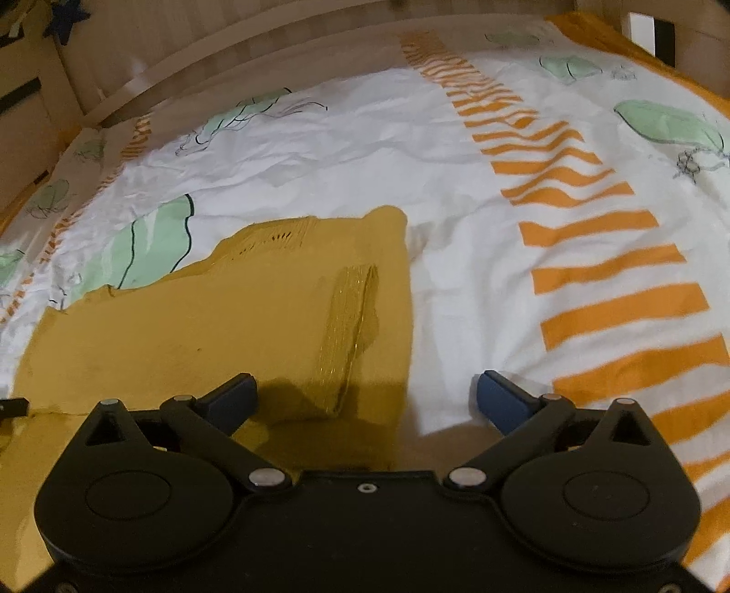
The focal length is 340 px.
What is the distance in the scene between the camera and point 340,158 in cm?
29.0

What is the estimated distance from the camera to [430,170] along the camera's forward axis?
0.236m

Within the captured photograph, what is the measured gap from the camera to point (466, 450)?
112 mm

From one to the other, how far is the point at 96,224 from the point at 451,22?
36.67 inches

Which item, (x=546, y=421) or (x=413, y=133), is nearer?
(x=546, y=421)

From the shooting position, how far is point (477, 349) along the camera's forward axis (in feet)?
0.454

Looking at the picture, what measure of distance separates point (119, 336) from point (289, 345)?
15.2 centimetres

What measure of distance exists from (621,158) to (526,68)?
319mm

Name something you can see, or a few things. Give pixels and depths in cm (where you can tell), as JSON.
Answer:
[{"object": "ribbed band", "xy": [351, 329]}, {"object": "garment", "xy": [228, 329], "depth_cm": 17.0}]

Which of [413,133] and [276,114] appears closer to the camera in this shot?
[413,133]

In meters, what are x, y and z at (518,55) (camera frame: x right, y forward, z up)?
(0.269, 0.452, 0.441)

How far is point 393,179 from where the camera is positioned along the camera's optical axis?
239mm

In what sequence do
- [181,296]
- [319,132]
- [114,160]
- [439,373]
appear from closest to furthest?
[439,373], [181,296], [319,132], [114,160]

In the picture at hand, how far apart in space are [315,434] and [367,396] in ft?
0.081

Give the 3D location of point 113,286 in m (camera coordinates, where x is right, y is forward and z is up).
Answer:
(-0.271, 0.288, 0.015)

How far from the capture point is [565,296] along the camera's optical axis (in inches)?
5.55

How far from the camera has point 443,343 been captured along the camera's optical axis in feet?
0.475

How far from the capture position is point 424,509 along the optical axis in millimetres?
49
